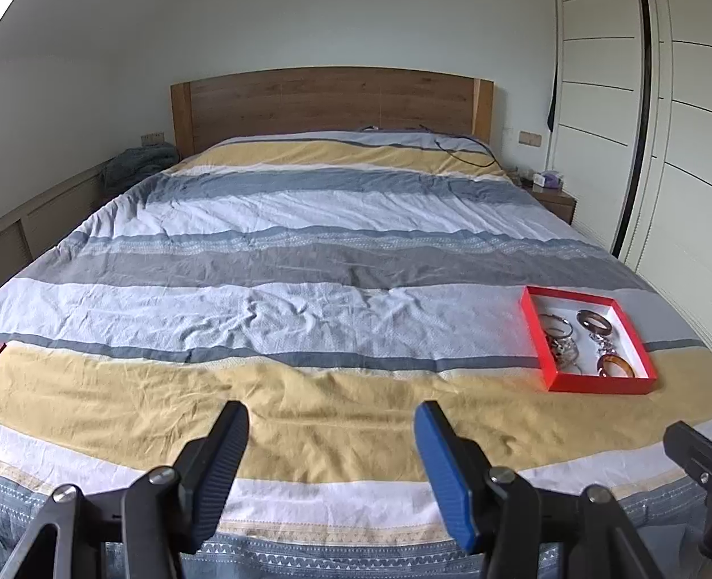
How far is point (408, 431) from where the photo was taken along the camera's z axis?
34.8cm

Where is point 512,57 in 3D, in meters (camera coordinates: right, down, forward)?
(0.971, -1.423, 1.637)

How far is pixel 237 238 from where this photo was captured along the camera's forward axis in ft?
2.522

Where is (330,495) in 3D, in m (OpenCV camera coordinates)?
(-0.022, 0.188, 0.282)

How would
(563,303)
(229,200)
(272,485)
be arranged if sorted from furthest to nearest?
(229,200) → (563,303) → (272,485)

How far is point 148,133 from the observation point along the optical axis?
1746 millimetres

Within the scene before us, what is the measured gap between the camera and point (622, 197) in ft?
4.375

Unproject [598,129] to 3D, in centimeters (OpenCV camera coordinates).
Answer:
(133.0, -89.1, 142.4)

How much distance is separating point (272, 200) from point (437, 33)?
1.516 m

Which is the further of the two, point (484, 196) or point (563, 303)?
point (484, 196)

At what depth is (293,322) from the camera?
1.672 ft

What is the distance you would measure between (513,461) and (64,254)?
1.056 metres

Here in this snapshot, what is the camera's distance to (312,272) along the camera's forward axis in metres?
0.634

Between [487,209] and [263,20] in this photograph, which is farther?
[263,20]

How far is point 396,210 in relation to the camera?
96.1 centimetres

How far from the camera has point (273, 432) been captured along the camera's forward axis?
1.119 feet

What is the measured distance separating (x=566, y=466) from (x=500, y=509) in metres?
0.340

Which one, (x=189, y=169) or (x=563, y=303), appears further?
(x=189, y=169)

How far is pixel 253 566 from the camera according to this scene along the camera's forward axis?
20.0 cm

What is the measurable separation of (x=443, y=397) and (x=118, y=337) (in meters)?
0.480

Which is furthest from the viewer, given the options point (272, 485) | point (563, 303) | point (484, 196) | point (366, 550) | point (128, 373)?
point (484, 196)

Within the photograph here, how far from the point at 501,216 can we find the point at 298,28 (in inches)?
60.25

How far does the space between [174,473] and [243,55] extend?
6.954ft
